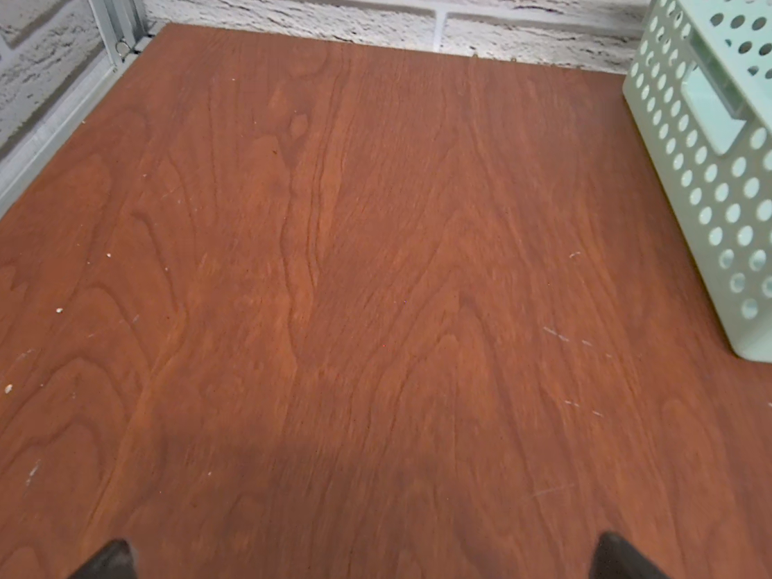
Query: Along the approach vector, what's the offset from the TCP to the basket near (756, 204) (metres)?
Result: 0.145 m
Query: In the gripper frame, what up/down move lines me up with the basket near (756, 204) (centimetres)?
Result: up: 2.1 cm
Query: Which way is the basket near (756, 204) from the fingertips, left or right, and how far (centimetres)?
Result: right: 17.9 cm
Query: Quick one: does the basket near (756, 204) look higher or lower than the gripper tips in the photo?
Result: higher
